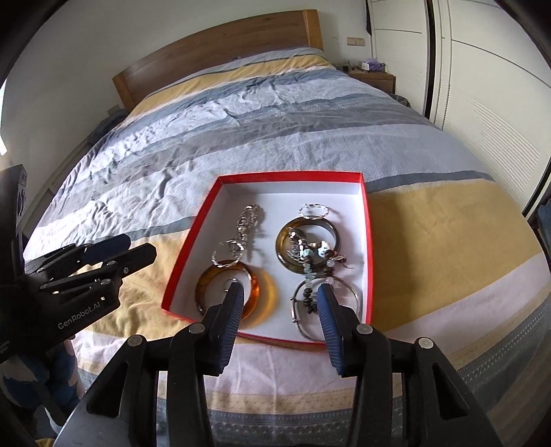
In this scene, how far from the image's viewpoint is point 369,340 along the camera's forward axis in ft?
0.22

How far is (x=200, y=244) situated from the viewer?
10.22 inches

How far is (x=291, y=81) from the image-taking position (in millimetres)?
807

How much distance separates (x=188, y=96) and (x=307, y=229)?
1282 mm

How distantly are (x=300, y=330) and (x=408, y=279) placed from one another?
0.12 m

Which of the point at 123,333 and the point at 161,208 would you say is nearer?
the point at 123,333

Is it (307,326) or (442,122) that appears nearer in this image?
(307,326)

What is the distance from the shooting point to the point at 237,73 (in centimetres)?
106.2

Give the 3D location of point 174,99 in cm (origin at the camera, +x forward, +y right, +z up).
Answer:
(105.6, -69.8, 88.9)

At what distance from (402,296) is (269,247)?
0.530 ft

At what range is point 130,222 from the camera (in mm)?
341

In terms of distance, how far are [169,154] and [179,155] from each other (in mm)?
53

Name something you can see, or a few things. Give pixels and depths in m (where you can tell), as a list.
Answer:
- silver chain [248,222]
- nightstand [373,77]: 1.181 m
- twisted silver hoop [229,253]
- beaded bracelet [309,272]
- amber bangle [255,287]
- thin silver bangle [347,292]

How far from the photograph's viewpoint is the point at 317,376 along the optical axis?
153 millimetres

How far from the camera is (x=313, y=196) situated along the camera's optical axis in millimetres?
290

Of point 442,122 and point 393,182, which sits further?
point 442,122

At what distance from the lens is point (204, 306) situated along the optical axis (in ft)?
0.71

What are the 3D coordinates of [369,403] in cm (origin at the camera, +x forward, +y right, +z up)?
(4.0, 2.4, -4.6)
